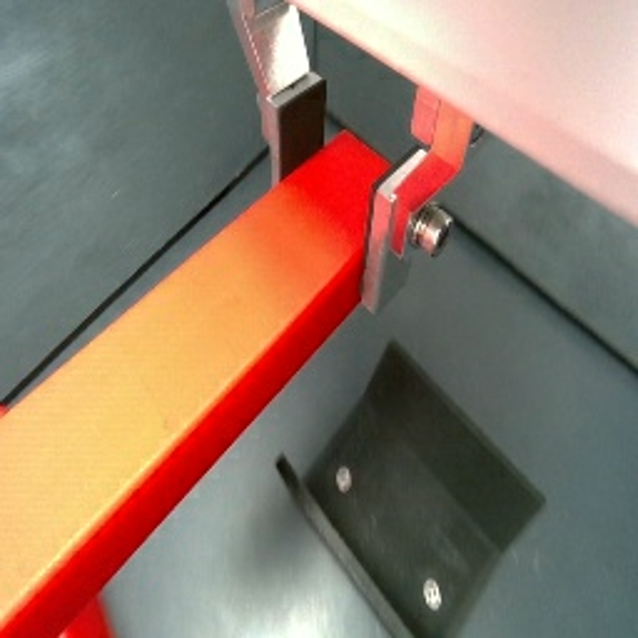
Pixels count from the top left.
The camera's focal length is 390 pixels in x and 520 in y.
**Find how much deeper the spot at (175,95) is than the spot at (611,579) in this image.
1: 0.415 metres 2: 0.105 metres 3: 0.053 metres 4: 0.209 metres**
2

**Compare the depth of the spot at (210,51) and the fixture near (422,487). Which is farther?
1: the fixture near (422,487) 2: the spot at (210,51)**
2

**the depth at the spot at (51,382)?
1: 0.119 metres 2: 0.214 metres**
1

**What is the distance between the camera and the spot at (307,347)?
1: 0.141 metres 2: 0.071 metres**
1

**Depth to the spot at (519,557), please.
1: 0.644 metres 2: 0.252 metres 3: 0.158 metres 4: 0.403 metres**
2

